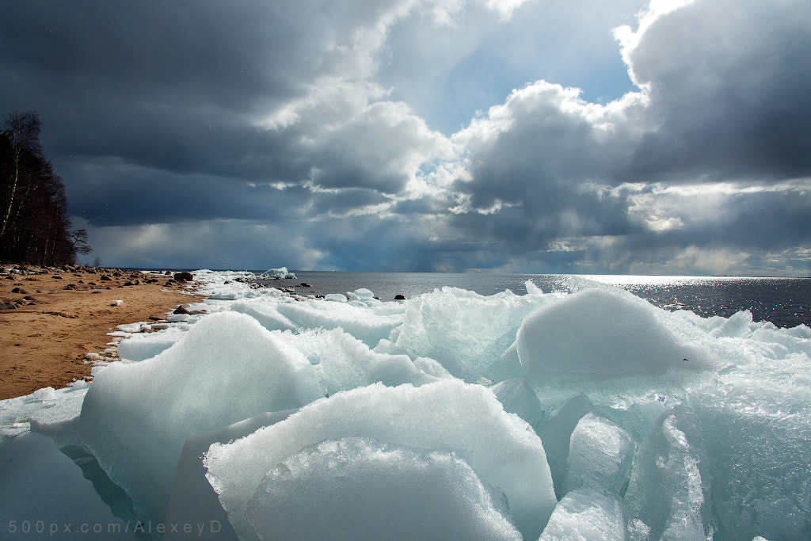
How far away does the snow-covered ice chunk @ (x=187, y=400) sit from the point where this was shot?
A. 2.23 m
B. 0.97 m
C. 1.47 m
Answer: C.
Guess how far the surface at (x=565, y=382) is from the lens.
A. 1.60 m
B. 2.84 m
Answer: A.
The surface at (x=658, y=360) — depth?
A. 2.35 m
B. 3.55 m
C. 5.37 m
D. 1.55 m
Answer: D.
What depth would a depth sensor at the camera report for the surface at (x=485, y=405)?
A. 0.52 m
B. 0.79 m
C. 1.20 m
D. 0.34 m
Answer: C.
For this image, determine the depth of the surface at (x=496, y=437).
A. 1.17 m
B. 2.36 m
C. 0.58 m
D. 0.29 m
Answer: A.
